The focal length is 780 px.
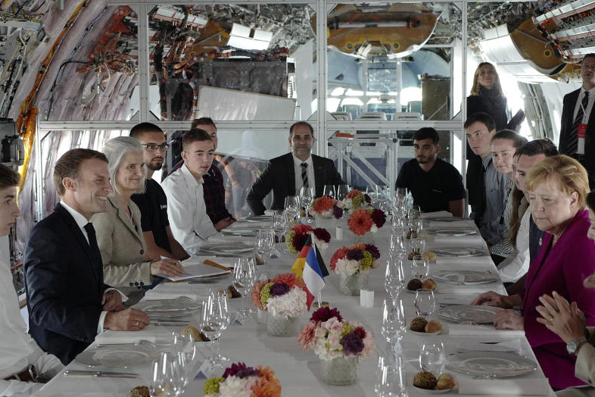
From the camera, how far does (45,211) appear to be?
27.2 feet

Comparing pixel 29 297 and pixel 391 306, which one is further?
pixel 29 297

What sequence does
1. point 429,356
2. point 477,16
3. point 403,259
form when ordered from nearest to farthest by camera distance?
point 429,356, point 403,259, point 477,16

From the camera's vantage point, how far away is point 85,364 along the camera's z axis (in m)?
2.48

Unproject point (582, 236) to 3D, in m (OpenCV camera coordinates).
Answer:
(1.12, 0.15, 3.04)

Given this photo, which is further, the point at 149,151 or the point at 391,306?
the point at 149,151

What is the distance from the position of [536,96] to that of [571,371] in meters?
12.3

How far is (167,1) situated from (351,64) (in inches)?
78.7

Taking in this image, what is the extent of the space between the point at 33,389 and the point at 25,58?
16.6 feet

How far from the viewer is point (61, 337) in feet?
10.6

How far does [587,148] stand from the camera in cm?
769

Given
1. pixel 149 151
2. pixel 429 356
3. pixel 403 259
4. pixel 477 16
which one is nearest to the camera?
pixel 429 356

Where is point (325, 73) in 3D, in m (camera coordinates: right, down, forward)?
(0.27, -1.24, 7.69)

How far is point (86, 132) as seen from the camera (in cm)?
857

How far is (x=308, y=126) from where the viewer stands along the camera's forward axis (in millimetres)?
6832

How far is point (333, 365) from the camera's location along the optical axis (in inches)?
89.7

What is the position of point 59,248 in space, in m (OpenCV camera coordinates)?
(-0.98, 0.21, 3.20)

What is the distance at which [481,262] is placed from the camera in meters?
4.10

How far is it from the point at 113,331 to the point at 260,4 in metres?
5.38

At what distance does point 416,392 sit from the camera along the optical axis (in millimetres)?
2227

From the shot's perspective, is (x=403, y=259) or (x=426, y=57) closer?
(x=403, y=259)

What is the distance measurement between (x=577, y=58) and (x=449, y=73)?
8.41ft

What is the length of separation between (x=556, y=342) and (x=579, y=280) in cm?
26
